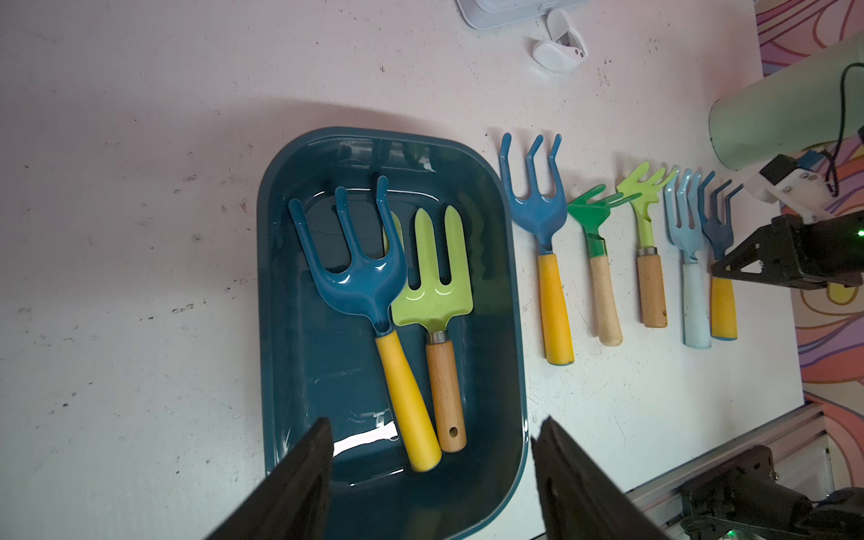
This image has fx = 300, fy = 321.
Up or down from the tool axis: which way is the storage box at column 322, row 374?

down

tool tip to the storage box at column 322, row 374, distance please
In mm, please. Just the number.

156

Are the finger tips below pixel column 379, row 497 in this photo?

no

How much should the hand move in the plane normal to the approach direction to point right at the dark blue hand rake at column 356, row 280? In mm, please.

57 left, then 24 down

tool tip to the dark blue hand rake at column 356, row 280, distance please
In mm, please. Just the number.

149

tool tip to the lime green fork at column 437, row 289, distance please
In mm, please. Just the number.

162

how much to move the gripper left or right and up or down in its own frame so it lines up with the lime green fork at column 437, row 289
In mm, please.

4 right, then 43 down

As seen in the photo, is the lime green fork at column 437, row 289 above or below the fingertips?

above

